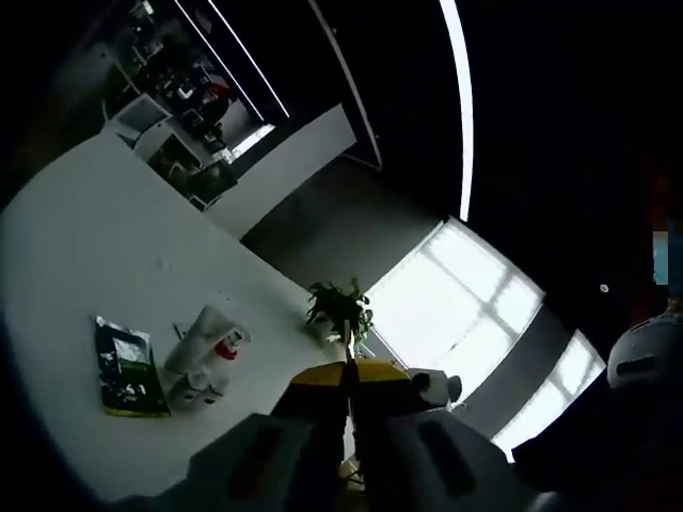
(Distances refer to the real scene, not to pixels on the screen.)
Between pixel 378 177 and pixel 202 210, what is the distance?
110.12 inches

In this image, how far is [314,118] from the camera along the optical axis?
2.610 meters

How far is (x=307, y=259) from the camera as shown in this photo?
3228 mm

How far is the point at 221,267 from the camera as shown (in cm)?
77.0

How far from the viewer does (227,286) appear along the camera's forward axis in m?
0.716

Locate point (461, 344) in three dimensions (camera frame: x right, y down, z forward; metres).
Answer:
(1.289, 0.979, 2.134)

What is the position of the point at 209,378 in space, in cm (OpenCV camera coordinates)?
(-18.1, 16.2, 22.7)

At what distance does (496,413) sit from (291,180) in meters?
3.906

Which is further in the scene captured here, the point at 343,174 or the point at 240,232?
the point at 343,174

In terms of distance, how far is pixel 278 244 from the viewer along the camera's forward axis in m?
3.502

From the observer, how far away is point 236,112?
4.299 meters

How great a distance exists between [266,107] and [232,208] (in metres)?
3.843

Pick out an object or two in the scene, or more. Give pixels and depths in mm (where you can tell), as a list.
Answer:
- red cap [224, 350]: 285 mm
- broad white table [75, 267]
- small green potted plant [339, 310]: 1118 mm
- pale label [129, 350]

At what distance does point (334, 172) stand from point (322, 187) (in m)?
0.417

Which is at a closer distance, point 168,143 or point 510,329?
point 168,143

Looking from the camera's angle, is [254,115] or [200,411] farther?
[254,115]

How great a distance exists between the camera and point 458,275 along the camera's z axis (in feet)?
8.231

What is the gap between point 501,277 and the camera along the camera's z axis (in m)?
2.274
